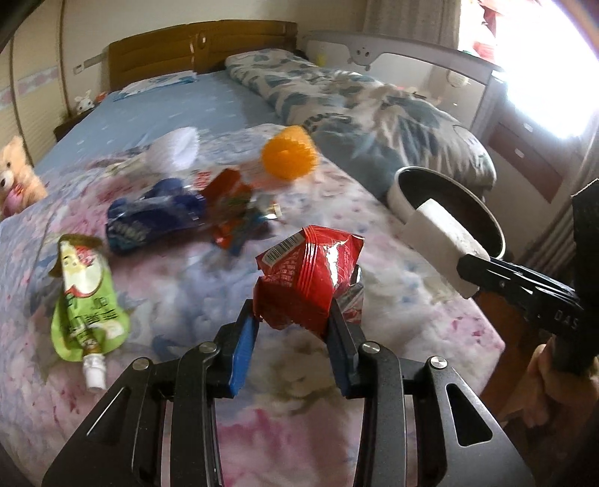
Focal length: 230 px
Q1. What's the camera's distance to the bed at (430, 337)? No need to be exact. Don't use digits.
A1. sixteen centimetres

Q2. distance camera the blue wrapper at (153, 215)
No need to be exact. Don't use digits.
A2. seventeen centimetres

Q3. Which would the camera see as farther away: the white paper cup liner or the red wrapper at (307, 277)?
A3. the white paper cup liner

Q4. How much is the width of the red wrapper at (307, 277)? No need to be exact. Don't use digits.
A4. five centimetres

Q5. For the red-orange wrapper at (232, 209) and the bin, which is farther from the camera?
A5. the bin

